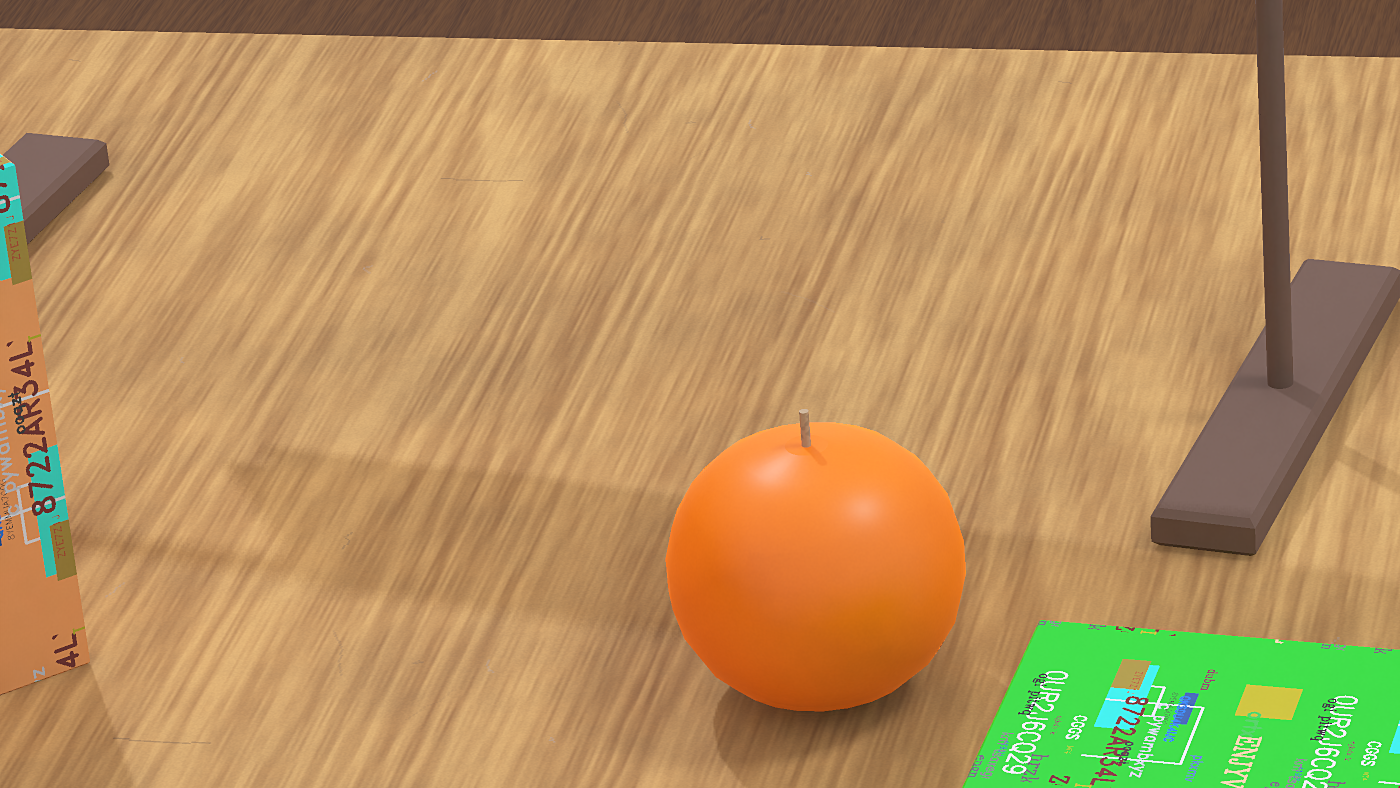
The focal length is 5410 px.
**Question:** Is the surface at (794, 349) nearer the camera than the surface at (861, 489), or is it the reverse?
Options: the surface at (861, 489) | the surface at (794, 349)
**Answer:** the surface at (861, 489)

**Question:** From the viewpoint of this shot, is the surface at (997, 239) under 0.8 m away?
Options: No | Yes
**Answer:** No

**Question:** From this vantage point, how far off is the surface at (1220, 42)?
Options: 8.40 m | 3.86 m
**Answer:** 3.86 m

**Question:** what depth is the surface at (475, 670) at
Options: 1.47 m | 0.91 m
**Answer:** 1.47 m

